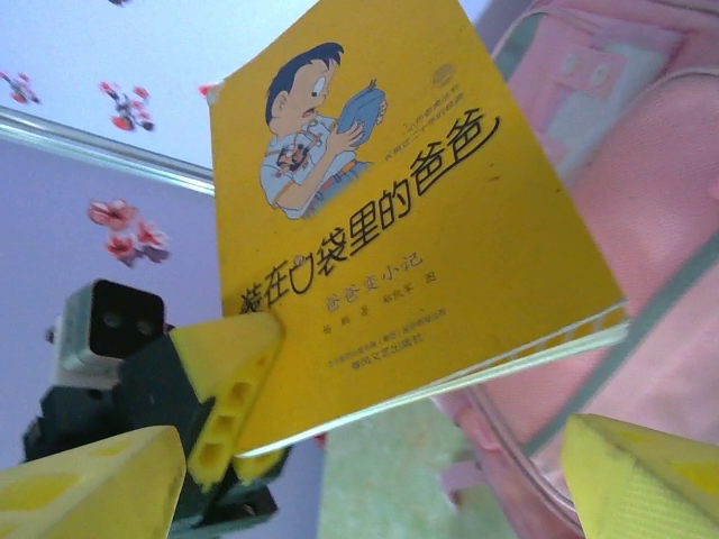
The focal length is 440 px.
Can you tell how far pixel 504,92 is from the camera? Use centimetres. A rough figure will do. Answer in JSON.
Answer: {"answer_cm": 14}
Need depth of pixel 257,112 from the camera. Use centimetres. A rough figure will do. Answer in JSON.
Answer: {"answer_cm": 22}
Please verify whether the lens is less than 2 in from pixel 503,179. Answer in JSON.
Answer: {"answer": false}
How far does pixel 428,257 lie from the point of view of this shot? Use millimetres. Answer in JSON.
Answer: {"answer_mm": 138}
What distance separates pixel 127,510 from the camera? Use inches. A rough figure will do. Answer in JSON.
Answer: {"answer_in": 3}
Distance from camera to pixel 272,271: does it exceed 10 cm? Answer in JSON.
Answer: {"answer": true}
